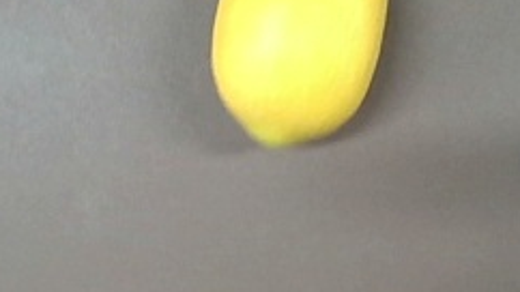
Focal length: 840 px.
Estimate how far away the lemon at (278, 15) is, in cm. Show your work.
Physical size ≈ 5.8 cm
Edges: (218, 4), (383, 36)
Size in pixels = sqrt((383 - 218)^2 + (36 - 4)^2) = 168 px
Distance from the camera = focal length * physical size / size in pixels = 840 * 5.8 / 168 = 29.0 cm
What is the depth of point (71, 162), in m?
0.349
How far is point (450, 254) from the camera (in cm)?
35.4
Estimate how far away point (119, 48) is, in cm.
34.0
